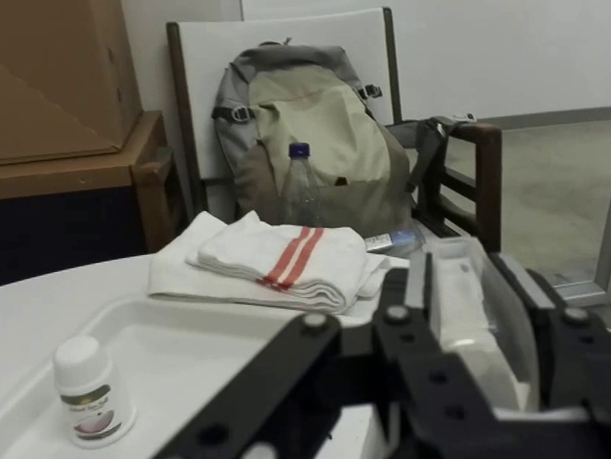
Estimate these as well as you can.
Q1. Estimate the camera's range to the jug at x=508, y=324.
A1. That's 14.4 cm.

Q2. What's the as-the-crow-flies distance from the point at x=451, y=440 to the jug at x=508, y=324?
A2. ~7.2 cm

Q3. Need depth of the point at x=147, y=388 from the camera.
A3. 44.0 cm from the camera.

Q4. i need the depth for the point at x=532, y=84
A4. The camera is 219.4 cm from the point at x=532, y=84.

